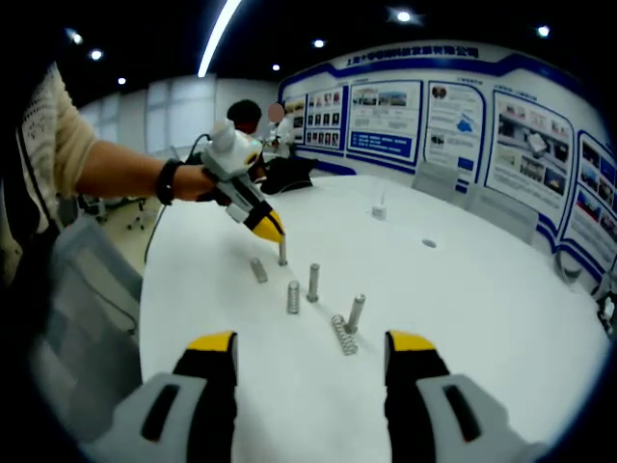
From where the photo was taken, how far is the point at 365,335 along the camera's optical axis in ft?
0.731

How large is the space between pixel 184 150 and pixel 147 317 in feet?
14.861

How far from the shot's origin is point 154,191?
253mm

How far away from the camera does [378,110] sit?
84.90 inches

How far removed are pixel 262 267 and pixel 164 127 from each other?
4625 millimetres

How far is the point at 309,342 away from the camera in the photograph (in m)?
0.211

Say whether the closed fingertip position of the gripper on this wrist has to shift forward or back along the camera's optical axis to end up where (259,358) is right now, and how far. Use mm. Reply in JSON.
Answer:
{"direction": "forward", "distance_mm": 61}

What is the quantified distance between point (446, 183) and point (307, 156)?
2.780m

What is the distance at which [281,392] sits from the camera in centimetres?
15.4

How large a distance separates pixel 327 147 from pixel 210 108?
2768 millimetres

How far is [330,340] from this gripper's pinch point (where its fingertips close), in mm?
108

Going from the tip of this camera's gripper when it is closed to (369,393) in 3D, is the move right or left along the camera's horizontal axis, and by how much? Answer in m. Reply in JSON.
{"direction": "right", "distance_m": 0.053}

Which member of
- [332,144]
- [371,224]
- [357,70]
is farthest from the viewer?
[332,144]

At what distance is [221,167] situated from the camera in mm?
244

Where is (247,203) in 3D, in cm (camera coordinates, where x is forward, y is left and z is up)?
(28.5, 9.5, 5.3)

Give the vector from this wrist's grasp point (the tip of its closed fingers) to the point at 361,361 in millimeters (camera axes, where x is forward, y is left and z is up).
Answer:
(64, -49, -72)

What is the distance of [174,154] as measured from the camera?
8.547 feet

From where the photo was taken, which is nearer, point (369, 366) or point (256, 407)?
point (256, 407)

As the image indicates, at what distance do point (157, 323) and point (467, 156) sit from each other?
2.326 m

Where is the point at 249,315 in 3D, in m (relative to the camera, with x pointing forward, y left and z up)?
(0.240, 0.081, -0.099)

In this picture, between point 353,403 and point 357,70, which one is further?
point 357,70

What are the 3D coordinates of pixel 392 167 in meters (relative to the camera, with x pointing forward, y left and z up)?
(2.292, -1.009, 0.897)

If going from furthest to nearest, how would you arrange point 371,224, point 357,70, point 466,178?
1. point 357,70
2. point 466,178
3. point 371,224

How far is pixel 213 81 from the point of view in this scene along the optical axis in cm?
304.9

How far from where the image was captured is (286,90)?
3.691 metres

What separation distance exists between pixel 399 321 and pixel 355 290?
0.273ft

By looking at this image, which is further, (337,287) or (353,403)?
(337,287)
